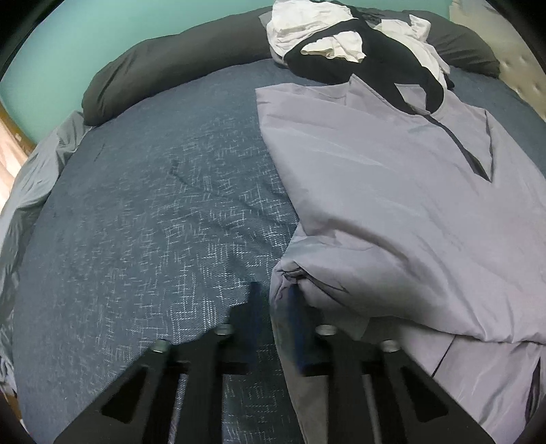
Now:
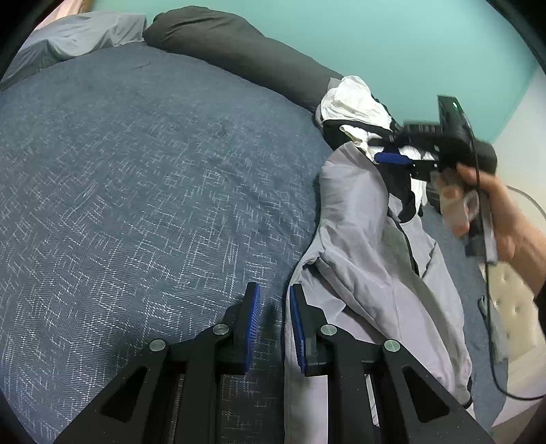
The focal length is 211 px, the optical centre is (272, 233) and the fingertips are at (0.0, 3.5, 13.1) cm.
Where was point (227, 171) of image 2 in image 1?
[183, 215]
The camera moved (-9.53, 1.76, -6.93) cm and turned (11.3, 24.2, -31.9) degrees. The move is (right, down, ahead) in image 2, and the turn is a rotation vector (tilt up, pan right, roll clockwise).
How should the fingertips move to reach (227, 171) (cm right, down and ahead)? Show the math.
In image 1: (183, 215)
Lens distortion: small
Corrected for the turn = (183, 215) rotated by (-11.3, -24.2, 31.9) degrees = (77, 170)
Parallax in x = 77 − 227 = -150 px
Pixels from centre = 77 − 272 = -195 px
Depth = (focal length × move right − pixels from centre × move ahead) ÷ parallax = (211 × (-9.53) − (-195) × (-6.93)) ÷ (-150) = (-2010.83 − 1351.35) ÷ (-150) = -3362.18 ÷ (-150) = 22.4 cm
Right of the camera ≈ -5.0 cm
Down from the camera ≈ -6.9 cm
Offset = (right, down, depth) − fingertips = (-5.0, -6.9, 22.4) − (0.0, 3.5, 13.1) = (-5.0, -10.4, 9.3) cm
If I closed now, would that point be between the fingertips? no
